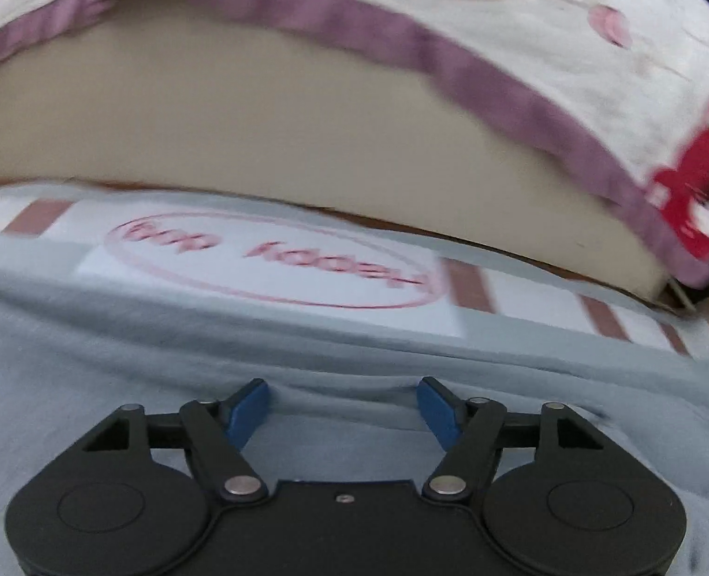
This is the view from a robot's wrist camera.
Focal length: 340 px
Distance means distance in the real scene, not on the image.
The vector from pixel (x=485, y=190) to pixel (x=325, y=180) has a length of 14.2 centimetres.
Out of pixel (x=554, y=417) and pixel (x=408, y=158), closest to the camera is pixel (x=554, y=417).
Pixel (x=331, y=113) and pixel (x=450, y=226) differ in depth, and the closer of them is pixel (x=331, y=113).
